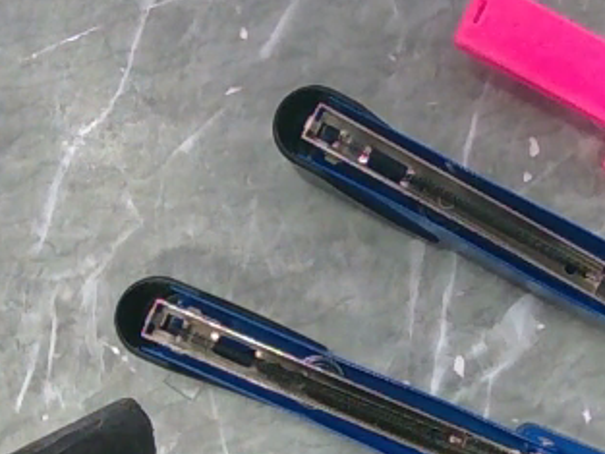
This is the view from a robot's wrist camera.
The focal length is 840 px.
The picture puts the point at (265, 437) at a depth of 29.1 centimetres.
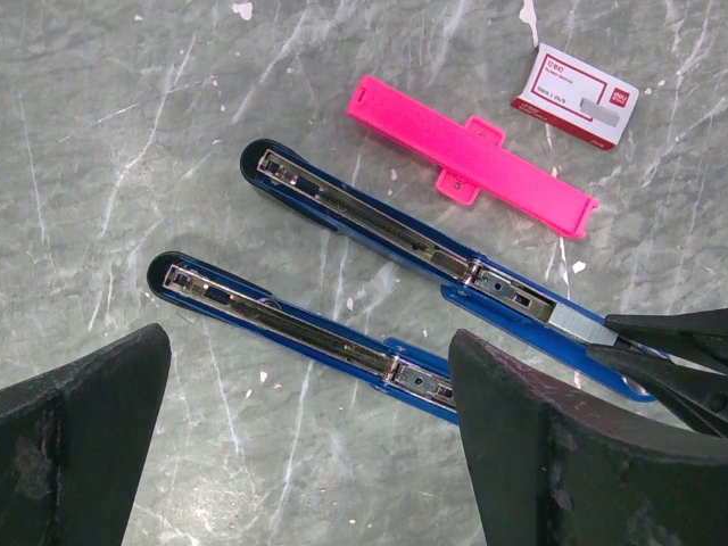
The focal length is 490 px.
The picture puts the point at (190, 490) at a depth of 28.1 centimetres.
